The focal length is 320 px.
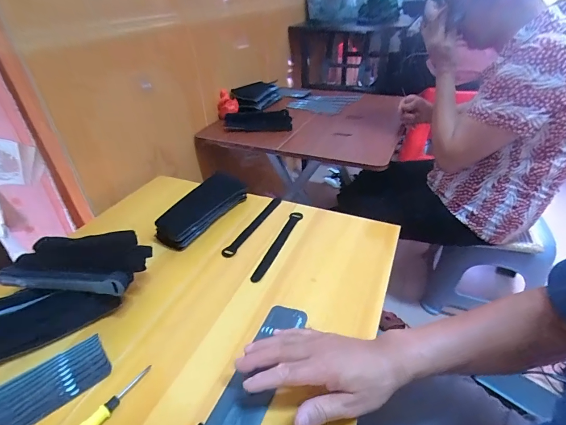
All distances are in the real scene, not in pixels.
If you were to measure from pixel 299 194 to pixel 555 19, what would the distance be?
3.648 ft

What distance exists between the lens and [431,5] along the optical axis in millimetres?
741

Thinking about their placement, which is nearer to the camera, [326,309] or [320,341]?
[320,341]

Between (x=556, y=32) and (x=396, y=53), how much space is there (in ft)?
3.630

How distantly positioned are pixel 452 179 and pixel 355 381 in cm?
64.0

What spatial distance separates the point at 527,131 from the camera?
0.617 m

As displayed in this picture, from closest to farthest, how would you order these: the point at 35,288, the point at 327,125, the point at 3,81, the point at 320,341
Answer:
the point at 320,341, the point at 35,288, the point at 3,81, the point at 327,125

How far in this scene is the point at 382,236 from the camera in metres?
0.591

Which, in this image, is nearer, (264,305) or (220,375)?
(220,375)

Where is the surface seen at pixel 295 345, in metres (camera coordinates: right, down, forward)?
(0.014, 0.146, 0.348)

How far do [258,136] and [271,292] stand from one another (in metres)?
0.535

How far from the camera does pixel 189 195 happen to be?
627 mm

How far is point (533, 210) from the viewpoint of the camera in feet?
2.383

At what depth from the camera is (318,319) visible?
45.0cm

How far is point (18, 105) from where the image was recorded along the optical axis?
570 mm

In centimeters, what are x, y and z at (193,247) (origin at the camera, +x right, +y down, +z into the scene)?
(-16.2, 6.3, 57.3)

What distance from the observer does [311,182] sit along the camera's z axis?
1647 millimetres

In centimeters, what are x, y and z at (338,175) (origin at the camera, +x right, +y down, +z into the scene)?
(25.4, -17.2, 146.1)

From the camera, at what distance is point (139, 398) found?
0.371 meters

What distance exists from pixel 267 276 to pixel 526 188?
61.0 cm

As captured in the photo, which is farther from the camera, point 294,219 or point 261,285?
point 294,219

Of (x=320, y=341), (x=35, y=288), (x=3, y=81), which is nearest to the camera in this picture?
(x=320, y=341)

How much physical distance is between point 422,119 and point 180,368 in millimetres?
847
